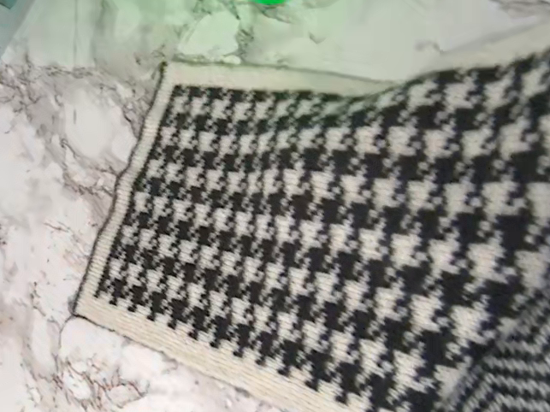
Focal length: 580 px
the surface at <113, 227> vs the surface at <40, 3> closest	the surface at <113, 227>
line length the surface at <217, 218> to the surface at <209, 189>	2.4cm
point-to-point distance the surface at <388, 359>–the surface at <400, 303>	2.5cm
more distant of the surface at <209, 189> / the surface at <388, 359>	the surface at <209, 189>
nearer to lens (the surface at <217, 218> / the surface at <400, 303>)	the surface at <400, 303>
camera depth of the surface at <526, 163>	28.4cm
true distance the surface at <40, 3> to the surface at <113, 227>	30.2cm
